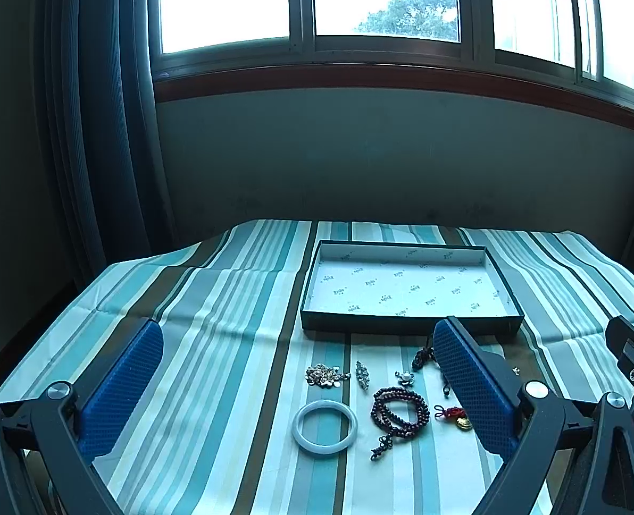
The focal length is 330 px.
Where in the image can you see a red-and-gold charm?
(457, 417)

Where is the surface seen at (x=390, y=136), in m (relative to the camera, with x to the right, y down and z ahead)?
(0.219, -0.350, 0.897)

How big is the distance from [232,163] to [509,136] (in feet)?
2.929

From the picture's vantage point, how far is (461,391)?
0.093m

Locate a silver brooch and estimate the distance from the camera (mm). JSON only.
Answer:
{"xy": [363, 373], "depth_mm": 382}

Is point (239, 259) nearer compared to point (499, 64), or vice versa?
point (239, 259)

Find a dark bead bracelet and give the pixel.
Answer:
(400, 409)

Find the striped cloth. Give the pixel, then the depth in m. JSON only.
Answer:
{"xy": [214, 365], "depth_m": 0.397}

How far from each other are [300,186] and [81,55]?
0.778m

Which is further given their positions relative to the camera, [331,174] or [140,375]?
[331,174]

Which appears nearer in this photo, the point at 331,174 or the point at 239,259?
the point at 239,259

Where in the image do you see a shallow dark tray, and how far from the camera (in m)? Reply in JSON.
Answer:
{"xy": [411, 321], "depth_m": 0.428}

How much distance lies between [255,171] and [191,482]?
0.888m

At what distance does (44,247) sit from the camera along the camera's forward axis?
1.051 metres

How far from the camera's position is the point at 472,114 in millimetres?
833

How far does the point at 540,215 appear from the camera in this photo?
97.0 centimetres

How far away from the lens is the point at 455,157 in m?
0.908

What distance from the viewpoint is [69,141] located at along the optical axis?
0.629 meters

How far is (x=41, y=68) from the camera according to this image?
565mm

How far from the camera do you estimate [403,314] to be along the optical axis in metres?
0.484

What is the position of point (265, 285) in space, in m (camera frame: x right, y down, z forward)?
(-0.089, 0.049, 0.556)

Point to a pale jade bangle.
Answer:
(324, 428)

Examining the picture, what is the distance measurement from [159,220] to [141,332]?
101.3 cm
